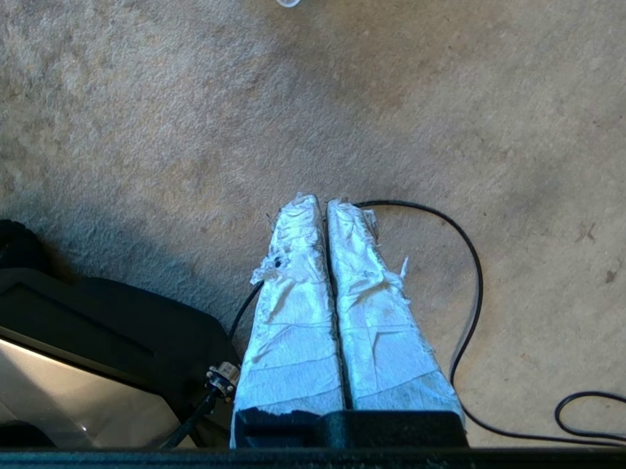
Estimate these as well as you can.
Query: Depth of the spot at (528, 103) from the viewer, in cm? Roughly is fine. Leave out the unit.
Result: 50
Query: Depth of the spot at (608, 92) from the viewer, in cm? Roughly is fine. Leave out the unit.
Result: 50
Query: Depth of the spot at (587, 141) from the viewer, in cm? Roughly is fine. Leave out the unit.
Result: 53
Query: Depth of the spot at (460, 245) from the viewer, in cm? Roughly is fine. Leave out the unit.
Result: 56
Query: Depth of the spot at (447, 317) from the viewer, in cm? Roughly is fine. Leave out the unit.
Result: 60
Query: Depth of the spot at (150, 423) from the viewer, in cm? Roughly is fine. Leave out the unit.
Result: 32
